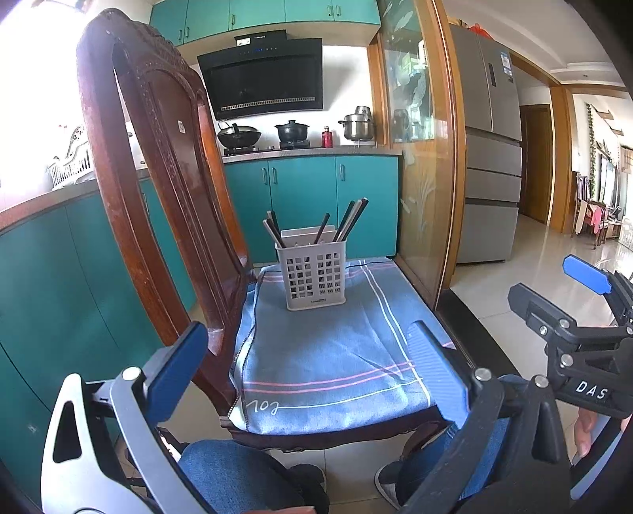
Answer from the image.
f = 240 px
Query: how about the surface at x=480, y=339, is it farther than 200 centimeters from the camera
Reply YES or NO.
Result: NO
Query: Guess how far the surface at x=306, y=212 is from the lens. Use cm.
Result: about 157.9 centimeters
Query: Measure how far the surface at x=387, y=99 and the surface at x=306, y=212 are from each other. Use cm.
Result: about 111.8 centimeters
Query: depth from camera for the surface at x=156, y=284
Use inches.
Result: about 8.2 inches
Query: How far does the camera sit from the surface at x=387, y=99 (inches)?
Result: about 60.4 inches
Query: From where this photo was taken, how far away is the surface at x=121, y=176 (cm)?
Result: about 17.0 centimeters
